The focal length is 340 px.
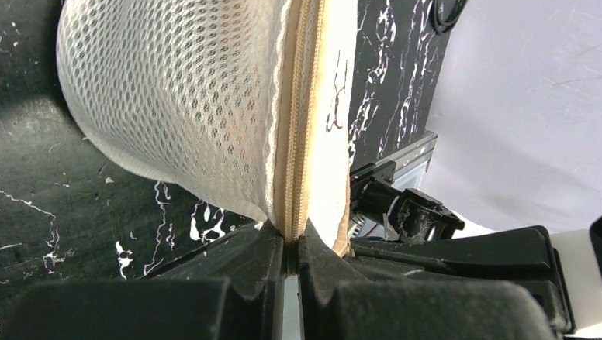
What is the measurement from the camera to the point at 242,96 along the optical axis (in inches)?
5.21

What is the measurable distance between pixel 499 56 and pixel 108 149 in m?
0.64

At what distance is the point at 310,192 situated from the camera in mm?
125

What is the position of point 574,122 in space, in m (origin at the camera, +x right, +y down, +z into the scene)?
(0.454, -0.079, 0.558)

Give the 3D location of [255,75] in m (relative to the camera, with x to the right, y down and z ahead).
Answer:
(-0.017, -0.036, 0.129)

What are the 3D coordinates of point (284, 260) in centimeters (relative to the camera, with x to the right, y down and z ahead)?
(-0.6, 3.0, 11.1)

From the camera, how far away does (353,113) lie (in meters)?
0.45

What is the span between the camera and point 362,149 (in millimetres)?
505

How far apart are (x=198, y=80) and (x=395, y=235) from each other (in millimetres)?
408

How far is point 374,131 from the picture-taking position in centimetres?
51.2

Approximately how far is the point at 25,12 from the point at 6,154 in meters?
0.08

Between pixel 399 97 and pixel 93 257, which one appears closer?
pixel 93 257

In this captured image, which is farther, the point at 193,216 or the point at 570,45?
the point at 570,45

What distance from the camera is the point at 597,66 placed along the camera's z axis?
0.52m

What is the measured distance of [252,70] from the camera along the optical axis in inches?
5.11

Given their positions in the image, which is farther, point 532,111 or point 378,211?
point 532,111

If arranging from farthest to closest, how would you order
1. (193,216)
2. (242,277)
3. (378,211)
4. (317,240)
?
(378,211), (193,216), (317,240), (242,277)

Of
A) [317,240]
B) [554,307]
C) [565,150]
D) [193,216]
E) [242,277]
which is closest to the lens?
[242,277]

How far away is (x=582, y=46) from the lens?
52.7cm

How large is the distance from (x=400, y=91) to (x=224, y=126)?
1.465 feet

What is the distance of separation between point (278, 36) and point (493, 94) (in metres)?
0.63

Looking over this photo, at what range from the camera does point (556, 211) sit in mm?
613

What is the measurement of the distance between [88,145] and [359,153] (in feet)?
1.20
